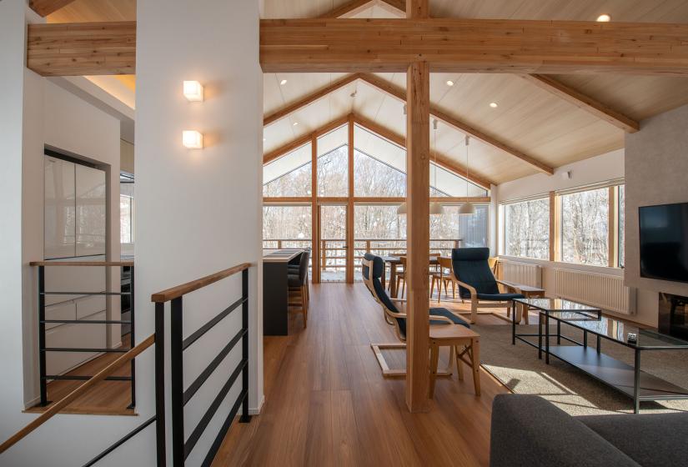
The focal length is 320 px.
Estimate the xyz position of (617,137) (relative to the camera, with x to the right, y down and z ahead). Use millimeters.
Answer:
(3868, -1362, 4484)

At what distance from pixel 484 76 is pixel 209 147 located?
3957 millimetres

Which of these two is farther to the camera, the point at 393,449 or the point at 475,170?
the point at 475,170

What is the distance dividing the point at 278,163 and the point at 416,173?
5.75 meters

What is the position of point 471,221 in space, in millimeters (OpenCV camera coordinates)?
(3148, -298, 7824)

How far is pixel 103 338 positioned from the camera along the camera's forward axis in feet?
11.5

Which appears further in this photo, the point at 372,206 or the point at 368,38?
the point at 372,206

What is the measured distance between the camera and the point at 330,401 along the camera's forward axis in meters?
2.27

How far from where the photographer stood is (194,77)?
2.27 meters

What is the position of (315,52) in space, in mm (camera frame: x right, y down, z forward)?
(-205, -1306, 2293)

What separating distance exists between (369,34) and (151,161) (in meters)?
1.81

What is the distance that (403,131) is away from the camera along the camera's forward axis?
7223mm

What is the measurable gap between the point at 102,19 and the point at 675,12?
16.9ft

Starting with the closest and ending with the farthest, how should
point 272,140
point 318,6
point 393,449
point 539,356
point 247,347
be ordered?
point 393,449 < point 247,347 < point 539,356 < point 318,6 < point 272,140

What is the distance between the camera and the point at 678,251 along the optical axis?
3574mm

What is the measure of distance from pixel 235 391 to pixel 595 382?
2.90 metres

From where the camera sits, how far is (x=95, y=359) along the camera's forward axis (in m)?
3.37

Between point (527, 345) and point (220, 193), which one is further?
point (527, 345)

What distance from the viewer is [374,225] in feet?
25.2

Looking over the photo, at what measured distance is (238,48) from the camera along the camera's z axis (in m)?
2.27

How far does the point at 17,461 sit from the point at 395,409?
3119 mm

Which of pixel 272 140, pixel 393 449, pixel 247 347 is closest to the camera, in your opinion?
pixel 393 449

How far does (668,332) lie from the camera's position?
12.0 feet
